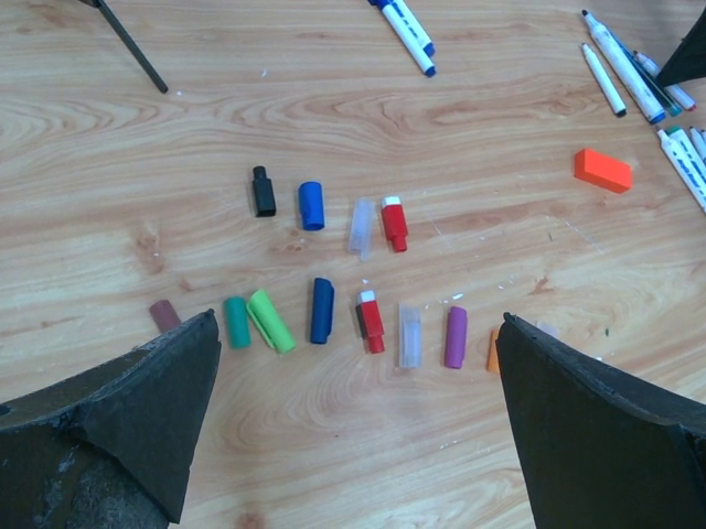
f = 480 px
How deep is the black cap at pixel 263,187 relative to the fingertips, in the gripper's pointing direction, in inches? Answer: About 6.3 inches
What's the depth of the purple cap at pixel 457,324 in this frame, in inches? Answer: About 12.9 inches
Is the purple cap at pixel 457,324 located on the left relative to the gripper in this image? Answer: No
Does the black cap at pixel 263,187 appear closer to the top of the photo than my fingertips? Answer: Yes
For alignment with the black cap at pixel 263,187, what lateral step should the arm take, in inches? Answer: Left 2.6 inches
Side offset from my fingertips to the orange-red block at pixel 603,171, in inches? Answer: Right 8.3 inches
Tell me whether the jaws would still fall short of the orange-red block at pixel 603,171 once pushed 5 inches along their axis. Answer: Yes
